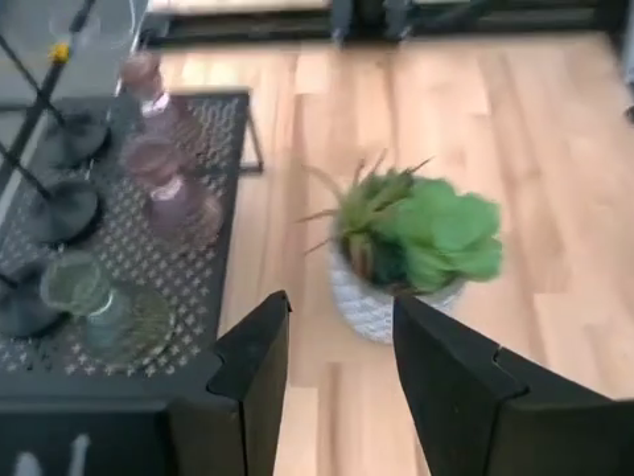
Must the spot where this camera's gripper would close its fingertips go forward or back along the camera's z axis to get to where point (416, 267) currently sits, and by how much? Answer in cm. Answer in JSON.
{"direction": "forward", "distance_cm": 21.8}

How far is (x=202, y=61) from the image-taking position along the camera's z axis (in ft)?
2.24

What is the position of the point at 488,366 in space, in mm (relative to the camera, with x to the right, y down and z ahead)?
(27, 20, 68)

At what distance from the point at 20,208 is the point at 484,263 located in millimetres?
416

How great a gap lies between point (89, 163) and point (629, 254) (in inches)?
23.40

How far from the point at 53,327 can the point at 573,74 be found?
730 mm

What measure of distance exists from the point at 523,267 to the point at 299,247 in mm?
258

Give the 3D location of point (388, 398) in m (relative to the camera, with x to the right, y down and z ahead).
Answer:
(0.071, 0.160, 0.425)

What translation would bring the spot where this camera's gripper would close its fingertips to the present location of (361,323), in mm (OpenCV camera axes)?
(36, 64, 312)

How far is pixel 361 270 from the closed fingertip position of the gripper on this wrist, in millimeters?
242

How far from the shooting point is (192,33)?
0.70 metres

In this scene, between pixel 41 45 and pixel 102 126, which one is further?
pixel 41 45

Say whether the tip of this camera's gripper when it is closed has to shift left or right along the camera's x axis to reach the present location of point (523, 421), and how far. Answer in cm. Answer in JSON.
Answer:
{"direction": "right", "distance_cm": 1.9}

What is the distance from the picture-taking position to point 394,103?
62.2 centimetres

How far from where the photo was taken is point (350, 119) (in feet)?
2.00

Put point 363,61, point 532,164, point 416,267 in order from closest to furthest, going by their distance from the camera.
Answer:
1. point 416,267
2. point 532,164
3. point 363,61

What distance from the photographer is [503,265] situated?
491mm

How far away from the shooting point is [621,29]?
2.164ft

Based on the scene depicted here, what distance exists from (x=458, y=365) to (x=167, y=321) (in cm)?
30.0

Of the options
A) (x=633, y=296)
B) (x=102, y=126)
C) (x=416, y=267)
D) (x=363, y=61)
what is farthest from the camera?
(x=363, y=61)

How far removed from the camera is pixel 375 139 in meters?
0.59

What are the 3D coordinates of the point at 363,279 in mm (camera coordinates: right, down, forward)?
(38, 34, 351)

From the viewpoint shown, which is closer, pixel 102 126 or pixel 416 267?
pixel 416 267

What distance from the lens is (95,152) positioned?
41.5 centimetres

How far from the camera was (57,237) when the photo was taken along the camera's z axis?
365mm

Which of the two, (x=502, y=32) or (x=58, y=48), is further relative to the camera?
(x=58, y=48)

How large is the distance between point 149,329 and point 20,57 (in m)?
2.40
